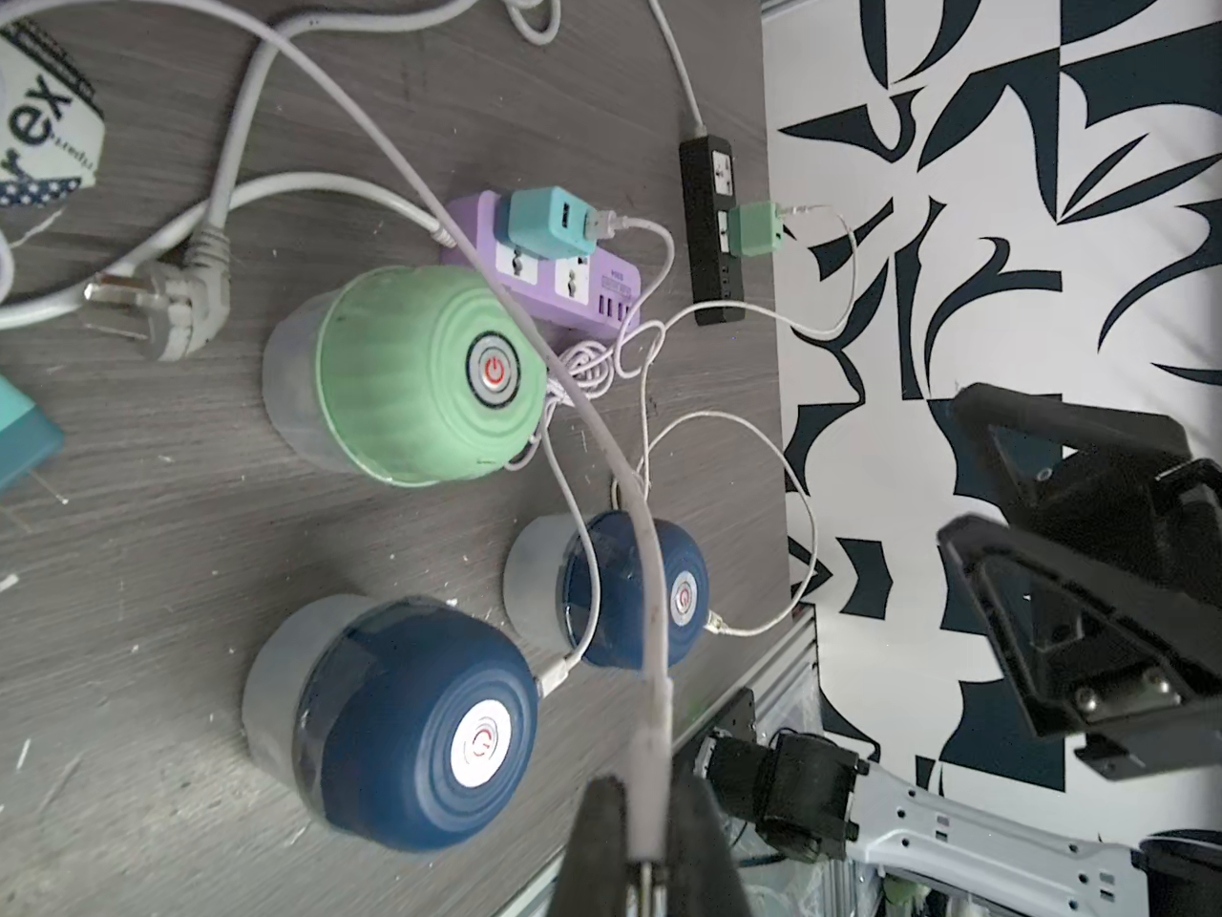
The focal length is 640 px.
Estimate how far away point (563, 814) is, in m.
0.457
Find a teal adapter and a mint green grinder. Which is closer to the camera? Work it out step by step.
Teal adapter: pixel (545, 224), depth ≈ 34.2 cm
Mint green grinder: pixel (405, 384), depth ≈ 23.4 cm
Compare the depths: 23.4 < 34.2
Closer: mint green grinder
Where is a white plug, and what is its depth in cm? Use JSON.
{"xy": [169, 308], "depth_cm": 23.5}
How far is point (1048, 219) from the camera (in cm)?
66.9
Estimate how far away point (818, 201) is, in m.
0.799
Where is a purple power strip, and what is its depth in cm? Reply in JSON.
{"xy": [571, 292], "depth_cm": 42.2}
